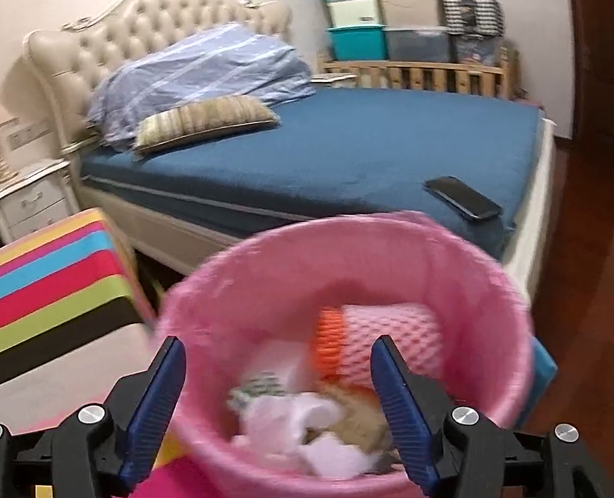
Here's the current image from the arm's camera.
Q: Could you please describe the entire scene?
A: A pink-lined bin holding crumpled white material and a white and orange object stands in the foreground, between two dark gripper fingers and beside a surface covered in multicoloured stripes. Behind it is a bed with a blue cover, a tufted cream headboard, a striped pillow and a dark phone lying near its edge. Storage containers are visible in the background beyond a wooden slatted rail, and a pale nightstand stands at the left.
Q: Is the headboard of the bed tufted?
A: Yes, it is tufted.
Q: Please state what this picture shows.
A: The picture shows a bedroom viewed from between two gripper fingers, with a pink-lined bin containing discarded items in front of a bed covered in blue.
Q: How far back from the lens is the point at column 518, row 106, in centimetres? A rough figure will do. Answer in JSON.
A: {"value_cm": 152}
